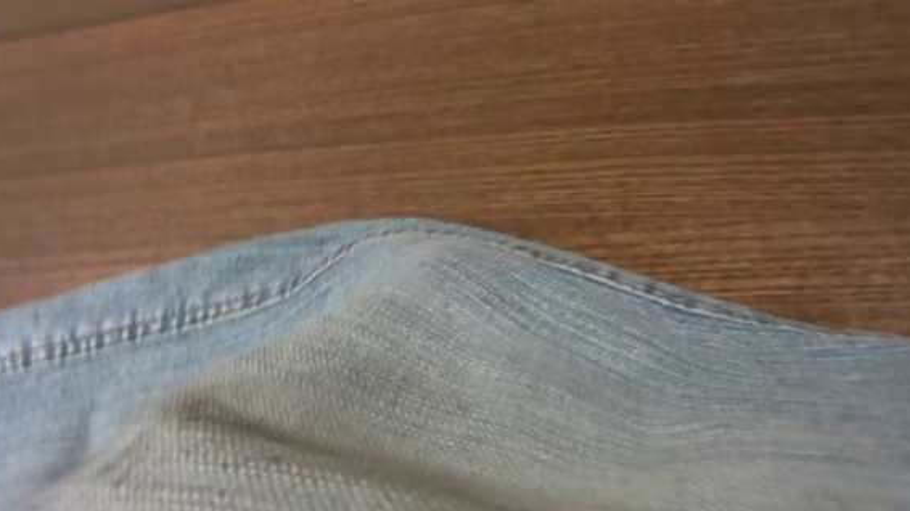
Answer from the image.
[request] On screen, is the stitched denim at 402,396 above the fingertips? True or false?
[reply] true
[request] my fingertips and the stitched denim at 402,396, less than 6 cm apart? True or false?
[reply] true
